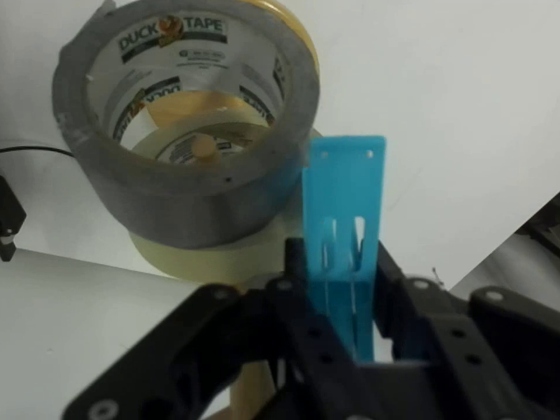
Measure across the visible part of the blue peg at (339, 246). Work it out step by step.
Physical size ≈ 2.4 cm
Edges: (305, 245), (377, 249)
Size in the image = √((377 - 305)² + (249 - 245)²) = 72 px
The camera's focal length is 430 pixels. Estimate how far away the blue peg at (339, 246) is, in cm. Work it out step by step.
Depth = focal length · physical size / size in the image = 430 · 2.4 / 72 = 14.3 cm
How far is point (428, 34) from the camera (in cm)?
37.9
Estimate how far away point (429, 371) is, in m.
0.094
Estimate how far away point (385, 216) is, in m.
0.527
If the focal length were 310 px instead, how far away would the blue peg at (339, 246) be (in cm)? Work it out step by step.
Depth = focal length · physical size / size in the image = 310 · 2.4 / 72 = 10.3 cm
